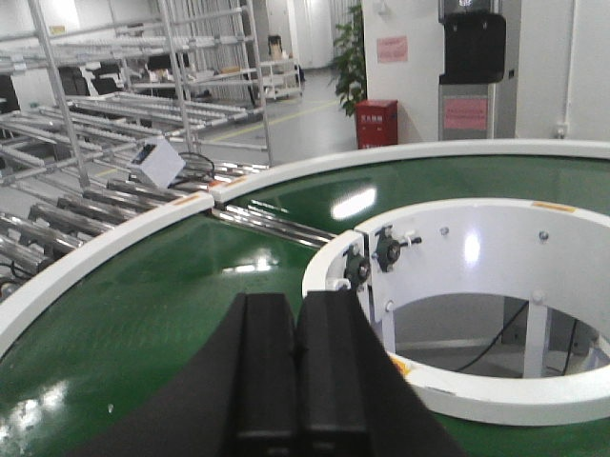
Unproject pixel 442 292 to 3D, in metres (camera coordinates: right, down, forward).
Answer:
(0.342, 0.198, 1.096)

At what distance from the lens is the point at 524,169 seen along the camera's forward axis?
1.314m

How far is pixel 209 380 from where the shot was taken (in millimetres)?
88

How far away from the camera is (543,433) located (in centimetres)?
51.6

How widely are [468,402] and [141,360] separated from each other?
0.462 m

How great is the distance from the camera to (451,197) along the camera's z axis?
1191mm

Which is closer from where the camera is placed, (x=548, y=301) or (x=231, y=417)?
(x=231, y=417)

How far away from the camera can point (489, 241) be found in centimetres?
104.8

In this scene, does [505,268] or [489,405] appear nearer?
[489,405]

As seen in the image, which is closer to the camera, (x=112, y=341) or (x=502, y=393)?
(x=502, y=393)

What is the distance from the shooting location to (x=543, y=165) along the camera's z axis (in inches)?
52.39

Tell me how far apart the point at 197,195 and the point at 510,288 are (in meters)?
0.811

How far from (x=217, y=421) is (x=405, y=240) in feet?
3.210

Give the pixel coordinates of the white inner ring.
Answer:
(496, 390)

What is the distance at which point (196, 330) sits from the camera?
0.769 meters

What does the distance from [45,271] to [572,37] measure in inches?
125.47

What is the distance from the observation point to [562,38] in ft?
9.694

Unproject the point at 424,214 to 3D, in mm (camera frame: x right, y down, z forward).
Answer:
(285, 16, 1038)
